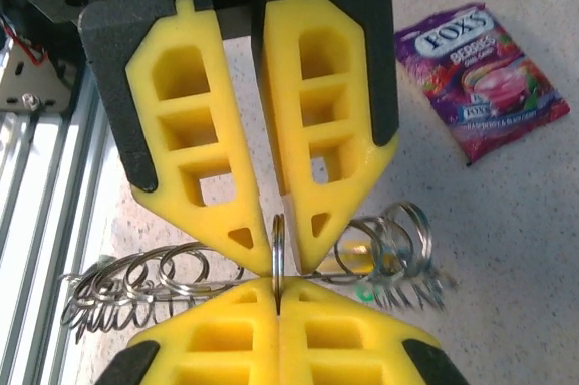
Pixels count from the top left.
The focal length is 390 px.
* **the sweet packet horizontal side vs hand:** Right
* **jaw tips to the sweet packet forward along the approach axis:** 30 cm
